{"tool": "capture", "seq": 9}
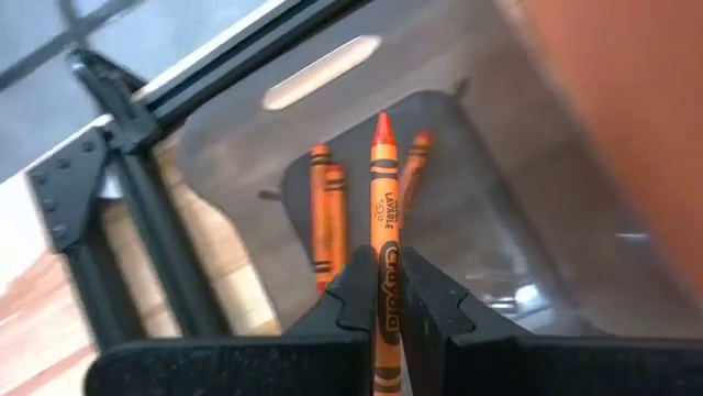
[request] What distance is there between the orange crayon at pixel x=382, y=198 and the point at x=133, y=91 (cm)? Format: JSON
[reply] {"answer_cm": 22.0}
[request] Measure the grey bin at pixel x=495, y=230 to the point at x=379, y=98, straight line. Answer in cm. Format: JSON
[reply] {"answer_cm": 10.1}
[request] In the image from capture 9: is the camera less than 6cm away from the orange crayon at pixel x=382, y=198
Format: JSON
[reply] {"answer": false}
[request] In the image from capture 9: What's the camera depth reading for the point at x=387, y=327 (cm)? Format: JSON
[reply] {"answer_cm": 9.3}
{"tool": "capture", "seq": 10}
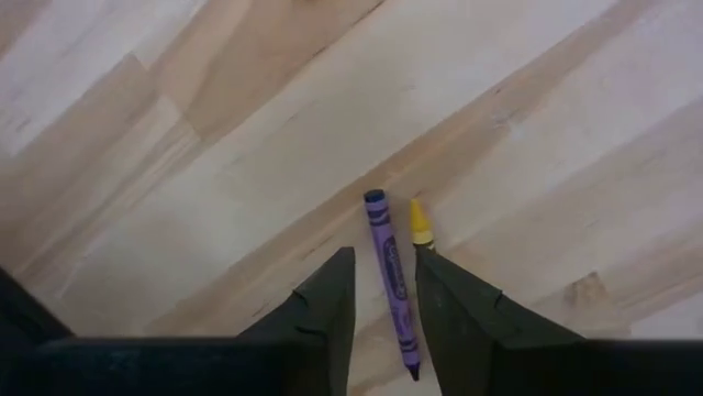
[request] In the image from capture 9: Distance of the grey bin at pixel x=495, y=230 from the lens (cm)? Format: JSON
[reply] {"answer_cm": 19.4}
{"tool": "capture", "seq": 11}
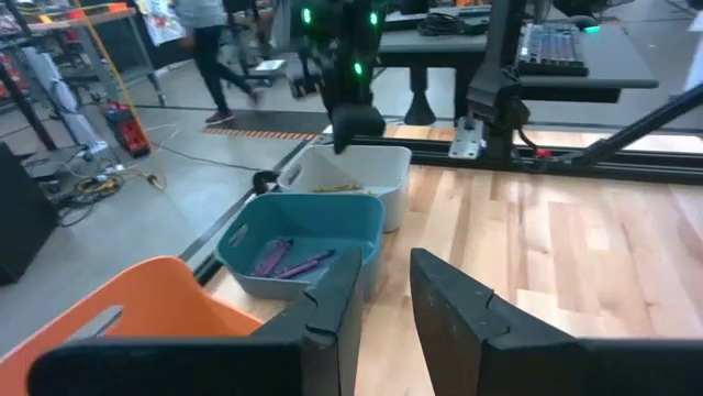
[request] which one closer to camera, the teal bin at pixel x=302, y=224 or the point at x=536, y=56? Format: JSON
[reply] {"answer": "teal bin at pixel x=302, y=224"}
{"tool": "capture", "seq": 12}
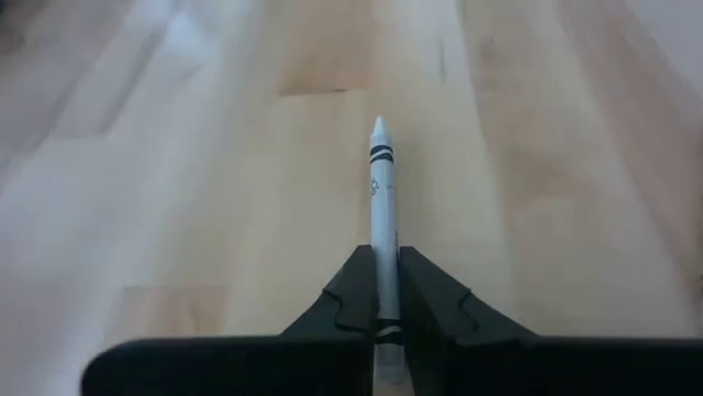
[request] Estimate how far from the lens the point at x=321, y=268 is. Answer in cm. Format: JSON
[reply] {"answer_cm": 11.6}
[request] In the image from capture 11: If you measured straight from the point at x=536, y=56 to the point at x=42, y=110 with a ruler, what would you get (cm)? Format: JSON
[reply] {"answer_cm": 410.2}
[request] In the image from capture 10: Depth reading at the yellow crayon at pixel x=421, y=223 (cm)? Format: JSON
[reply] {"answer_cm": 14.0}
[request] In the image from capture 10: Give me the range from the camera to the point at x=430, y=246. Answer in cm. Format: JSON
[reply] {"answer_cm": 14.0}
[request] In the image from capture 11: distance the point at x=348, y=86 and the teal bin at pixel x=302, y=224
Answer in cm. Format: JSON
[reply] {"answer_cm": 21.6}
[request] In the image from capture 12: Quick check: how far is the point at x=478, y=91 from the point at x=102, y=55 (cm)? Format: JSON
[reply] {"answer_cm": 22.6}
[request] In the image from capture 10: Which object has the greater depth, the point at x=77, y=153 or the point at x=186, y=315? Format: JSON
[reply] {"answer": "point at x=186, y=315"}
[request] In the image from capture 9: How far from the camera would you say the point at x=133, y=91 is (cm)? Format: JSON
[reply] {"answer_cm": 23.6}
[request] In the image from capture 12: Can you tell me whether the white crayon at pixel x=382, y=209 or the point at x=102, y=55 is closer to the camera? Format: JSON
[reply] {"answer": "white crayon at pixel x=382, y=209"}
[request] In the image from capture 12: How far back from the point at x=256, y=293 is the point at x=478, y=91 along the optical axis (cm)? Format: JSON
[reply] {"answer_cm": 3.1}
